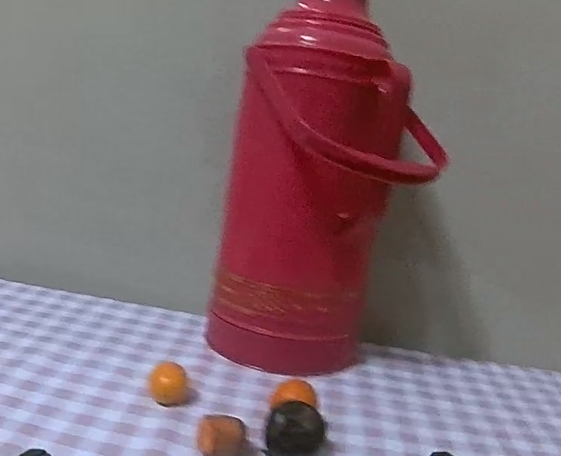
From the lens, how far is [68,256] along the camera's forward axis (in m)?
0.666

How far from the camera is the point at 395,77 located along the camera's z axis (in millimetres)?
435

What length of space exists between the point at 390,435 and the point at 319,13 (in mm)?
363

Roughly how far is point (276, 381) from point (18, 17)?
0.545m

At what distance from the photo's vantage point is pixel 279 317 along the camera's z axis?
49.4cm

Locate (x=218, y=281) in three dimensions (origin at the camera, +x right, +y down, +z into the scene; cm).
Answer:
(-6.0, 5.1, 54.0)

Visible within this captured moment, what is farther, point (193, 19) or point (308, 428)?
point (193, 19)

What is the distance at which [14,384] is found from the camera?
389 mm

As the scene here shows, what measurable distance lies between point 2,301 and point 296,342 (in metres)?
0.323

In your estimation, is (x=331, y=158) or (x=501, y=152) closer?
(x=331, y=158)

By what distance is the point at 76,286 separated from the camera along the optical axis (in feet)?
2.199

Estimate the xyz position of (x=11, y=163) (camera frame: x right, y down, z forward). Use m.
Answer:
(-0.335, -0.091, 0.656)

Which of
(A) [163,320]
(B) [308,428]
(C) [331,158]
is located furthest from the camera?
(A) [163,320]

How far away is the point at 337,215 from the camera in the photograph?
1.584 feet

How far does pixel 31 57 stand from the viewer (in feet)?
2.091

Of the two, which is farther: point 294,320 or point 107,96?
point 107,96

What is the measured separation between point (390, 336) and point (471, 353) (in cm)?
10.4

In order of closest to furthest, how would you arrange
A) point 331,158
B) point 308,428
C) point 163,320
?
point 308,428 < point 331,158 < point 163,320

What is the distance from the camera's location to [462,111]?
0.610m

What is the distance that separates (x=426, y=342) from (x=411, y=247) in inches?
4.52

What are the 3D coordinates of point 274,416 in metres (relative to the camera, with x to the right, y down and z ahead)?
(-0.003, 0.122, 0.354)

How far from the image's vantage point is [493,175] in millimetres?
616

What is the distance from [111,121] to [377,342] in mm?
407
